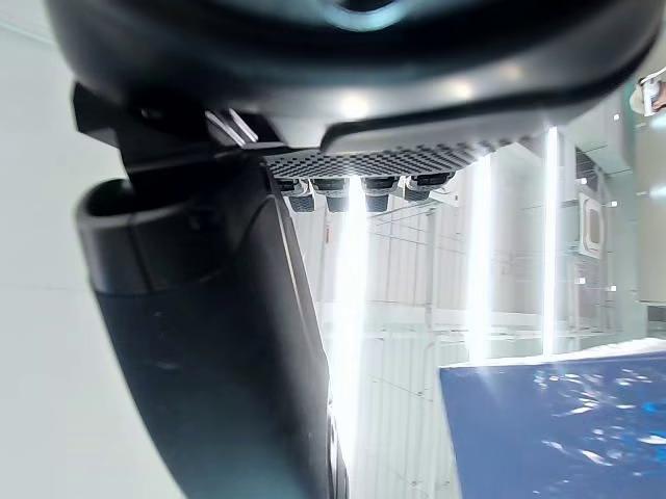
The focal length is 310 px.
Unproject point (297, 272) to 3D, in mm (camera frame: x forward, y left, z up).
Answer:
(71, 10, -4)

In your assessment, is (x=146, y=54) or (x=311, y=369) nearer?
(x=146, y=54)

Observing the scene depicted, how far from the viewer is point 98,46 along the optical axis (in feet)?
0.14

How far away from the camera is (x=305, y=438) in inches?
2.50

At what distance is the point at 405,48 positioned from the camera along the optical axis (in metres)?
0.04

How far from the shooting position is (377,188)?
131 millimetres

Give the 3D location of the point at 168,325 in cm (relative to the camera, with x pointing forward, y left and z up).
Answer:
(5.0, 2.8, -1.2)

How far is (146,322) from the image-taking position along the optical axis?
0.05 metres

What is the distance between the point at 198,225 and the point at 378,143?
0.04 m

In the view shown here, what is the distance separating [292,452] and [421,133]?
0.224 feet

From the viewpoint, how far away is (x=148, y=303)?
0.05 m

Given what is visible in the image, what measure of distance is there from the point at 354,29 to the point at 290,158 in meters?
0.03

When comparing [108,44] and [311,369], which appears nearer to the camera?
[108,44]

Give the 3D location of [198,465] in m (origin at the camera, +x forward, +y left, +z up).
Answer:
(0.061, 0.028, -0.042)

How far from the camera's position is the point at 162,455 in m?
0.06

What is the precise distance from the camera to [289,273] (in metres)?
0.06

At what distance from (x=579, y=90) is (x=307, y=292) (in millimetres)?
66

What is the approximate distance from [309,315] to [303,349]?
11 mm

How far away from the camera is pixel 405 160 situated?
80 millimetres
